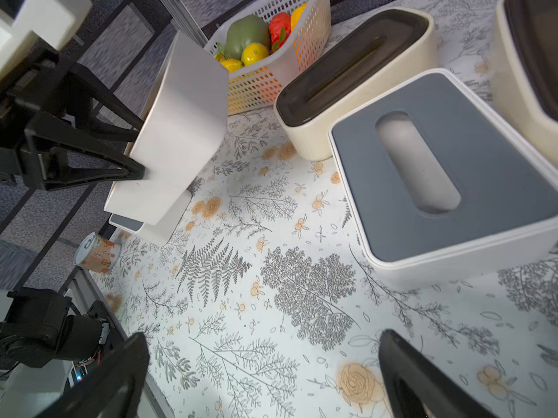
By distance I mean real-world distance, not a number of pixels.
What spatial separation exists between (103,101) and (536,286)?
37.5 cm

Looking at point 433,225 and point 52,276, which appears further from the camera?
point 52,276

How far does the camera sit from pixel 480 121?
0.203m

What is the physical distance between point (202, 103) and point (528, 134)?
0.251m

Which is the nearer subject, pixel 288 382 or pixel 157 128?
pixel 157 128

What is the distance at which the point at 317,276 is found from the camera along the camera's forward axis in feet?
0.873

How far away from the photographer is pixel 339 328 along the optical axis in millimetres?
230

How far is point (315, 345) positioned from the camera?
0.233 metres

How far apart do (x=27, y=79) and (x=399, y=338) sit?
273 millimetres

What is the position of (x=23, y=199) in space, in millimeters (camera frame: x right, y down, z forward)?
(-613, -21, 512)

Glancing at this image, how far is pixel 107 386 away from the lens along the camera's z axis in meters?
0.068

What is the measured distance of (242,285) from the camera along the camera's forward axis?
309mm

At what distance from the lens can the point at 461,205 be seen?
7.04 inches

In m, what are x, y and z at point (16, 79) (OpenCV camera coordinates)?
(-0.184, -0.084, 0.150)

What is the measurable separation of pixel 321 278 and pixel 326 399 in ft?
0.331

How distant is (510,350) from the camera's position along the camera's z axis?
17.3 cm

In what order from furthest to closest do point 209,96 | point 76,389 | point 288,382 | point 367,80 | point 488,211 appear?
point 367,80 > point 288,382 > point 209,96 > point 488,211 > point 76,389
